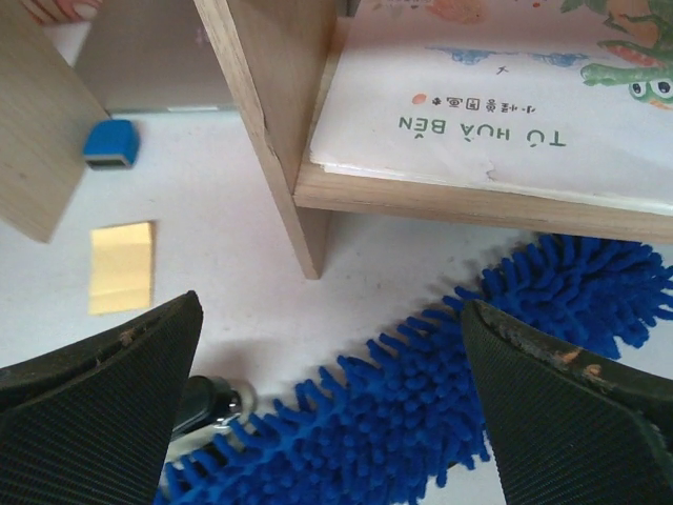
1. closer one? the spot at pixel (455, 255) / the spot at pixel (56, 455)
the spot at pixel (56, 455)
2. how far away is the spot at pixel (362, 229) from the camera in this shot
35.4 cm
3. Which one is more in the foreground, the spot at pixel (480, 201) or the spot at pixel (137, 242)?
the spot at pixel (480, 201)
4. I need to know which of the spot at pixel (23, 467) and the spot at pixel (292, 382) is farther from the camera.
the spot at pixel (292, 382)
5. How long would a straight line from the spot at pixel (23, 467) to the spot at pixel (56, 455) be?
0.6 cm
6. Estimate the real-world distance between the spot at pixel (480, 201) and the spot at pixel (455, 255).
12.9 cm
